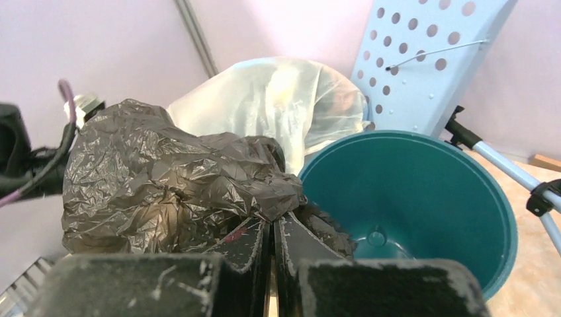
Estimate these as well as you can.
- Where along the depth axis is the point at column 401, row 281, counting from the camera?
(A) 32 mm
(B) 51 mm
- A
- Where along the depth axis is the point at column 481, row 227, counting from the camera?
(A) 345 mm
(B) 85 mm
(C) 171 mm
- A
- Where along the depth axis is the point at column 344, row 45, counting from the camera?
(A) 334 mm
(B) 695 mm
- B
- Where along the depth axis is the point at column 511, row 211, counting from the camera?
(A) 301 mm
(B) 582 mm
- A
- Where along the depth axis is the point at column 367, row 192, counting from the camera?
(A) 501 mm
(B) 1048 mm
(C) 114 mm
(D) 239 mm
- A
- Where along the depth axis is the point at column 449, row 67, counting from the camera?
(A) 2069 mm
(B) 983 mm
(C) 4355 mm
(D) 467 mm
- D
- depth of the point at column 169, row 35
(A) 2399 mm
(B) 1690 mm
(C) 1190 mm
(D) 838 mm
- D
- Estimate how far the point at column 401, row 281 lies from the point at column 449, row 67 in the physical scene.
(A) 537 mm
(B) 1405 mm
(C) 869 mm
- A
